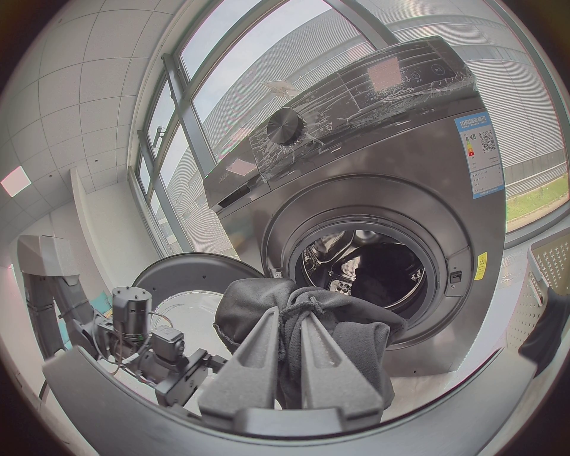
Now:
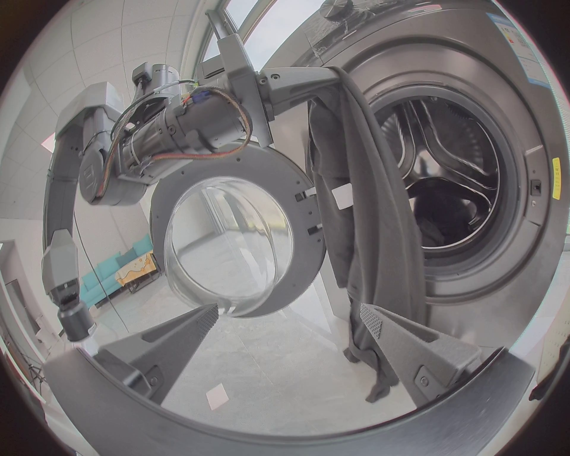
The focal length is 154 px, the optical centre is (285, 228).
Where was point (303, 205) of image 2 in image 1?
hidden
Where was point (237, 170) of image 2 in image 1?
[205, 285]
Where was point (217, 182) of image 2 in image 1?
[189, 296]
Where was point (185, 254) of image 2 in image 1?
hidden
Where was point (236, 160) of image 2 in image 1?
[202, 277]
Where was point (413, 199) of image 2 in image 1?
[359, 258]
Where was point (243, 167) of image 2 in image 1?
[211, 282]
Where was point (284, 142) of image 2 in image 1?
[241, 244]
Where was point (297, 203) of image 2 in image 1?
hidden
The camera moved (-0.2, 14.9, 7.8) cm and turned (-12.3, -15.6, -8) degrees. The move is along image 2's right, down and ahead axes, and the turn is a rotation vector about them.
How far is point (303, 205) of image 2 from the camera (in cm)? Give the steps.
Match in image 1: hidden, so can't triangulate
Depth by eye ≈ 30.7 cm
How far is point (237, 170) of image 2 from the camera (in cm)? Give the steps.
Match in image 1: (205, 285)
Lens distortion: too large to triangulate
Depth by eye ≈ 28.7 cm
